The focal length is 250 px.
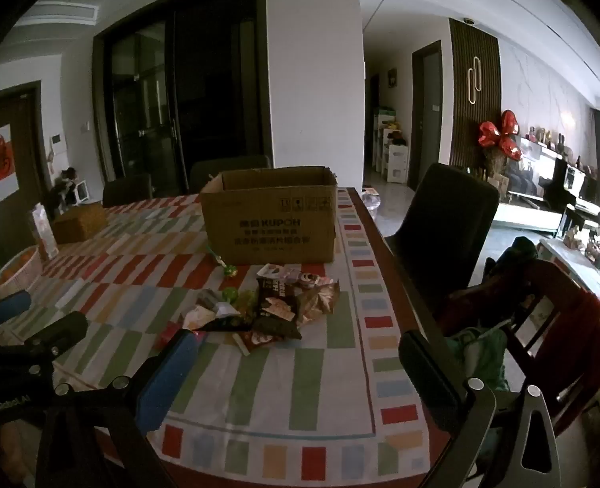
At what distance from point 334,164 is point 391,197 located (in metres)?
1.741

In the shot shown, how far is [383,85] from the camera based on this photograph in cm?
384.7

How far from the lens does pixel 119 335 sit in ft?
0.968

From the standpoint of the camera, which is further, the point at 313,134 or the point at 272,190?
the point at 313,134

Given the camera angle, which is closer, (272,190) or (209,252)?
(272,190)

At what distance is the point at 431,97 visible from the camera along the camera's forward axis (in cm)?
247.2

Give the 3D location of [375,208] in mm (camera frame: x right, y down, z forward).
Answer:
(677, -320, 2121)

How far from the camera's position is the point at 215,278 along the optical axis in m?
0.428

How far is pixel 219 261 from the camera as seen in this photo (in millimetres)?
413

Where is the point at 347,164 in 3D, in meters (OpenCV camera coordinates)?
(0.317, -0.534, 1.562)

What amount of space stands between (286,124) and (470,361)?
1.526m

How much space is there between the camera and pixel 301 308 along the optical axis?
32.8 cm

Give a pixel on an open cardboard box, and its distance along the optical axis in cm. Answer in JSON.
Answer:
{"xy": [270, 226], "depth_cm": 41.3}

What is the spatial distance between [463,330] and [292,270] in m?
0.421

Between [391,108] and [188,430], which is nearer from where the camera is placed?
[188,430]

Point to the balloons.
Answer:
(501, 136)

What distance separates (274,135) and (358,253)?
1257 mm

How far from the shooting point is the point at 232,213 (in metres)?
0.400

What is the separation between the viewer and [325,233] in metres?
0.422
